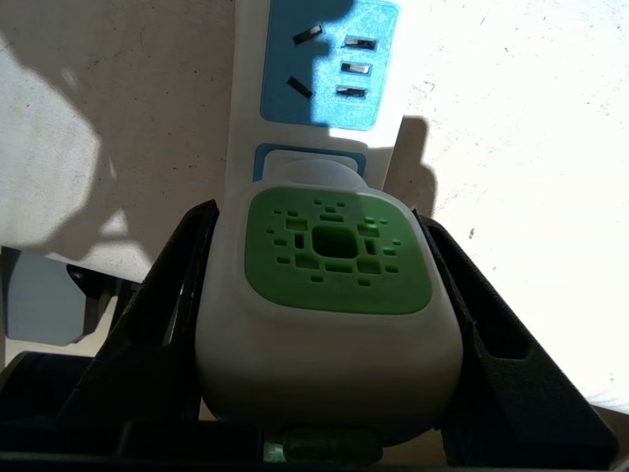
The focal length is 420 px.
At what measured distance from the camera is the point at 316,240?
88mm

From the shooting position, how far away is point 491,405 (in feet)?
0.23

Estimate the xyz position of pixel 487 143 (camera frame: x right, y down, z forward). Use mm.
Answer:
(67, -36, 173)

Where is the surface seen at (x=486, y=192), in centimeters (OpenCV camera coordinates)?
(7.1, -1.8, 18.3)

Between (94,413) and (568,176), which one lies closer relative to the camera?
(94,413)

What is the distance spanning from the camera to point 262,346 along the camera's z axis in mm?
69

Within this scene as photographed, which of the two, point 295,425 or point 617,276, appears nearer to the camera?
point 295,425

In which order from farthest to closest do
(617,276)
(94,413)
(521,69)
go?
(617,276) > (521,69) > (94,413)

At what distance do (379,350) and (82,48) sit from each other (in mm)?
140

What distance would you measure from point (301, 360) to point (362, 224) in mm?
33

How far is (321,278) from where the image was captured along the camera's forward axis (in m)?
0.08

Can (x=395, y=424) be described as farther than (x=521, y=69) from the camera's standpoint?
No

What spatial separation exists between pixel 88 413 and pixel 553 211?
190 mm

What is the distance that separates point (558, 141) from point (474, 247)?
0.05 meters

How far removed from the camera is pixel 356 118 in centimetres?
11.9

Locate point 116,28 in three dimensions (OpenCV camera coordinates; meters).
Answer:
(-0.066, -0.070, 0.137)

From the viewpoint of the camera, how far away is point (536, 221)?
19.2cm

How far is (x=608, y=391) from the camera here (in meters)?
0.26

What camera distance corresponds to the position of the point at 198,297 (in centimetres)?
8.8

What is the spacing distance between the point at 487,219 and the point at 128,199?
15.2 cm

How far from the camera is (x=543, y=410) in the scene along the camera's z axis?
0.223 ft

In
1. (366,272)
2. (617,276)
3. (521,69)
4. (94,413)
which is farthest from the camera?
(617,276)
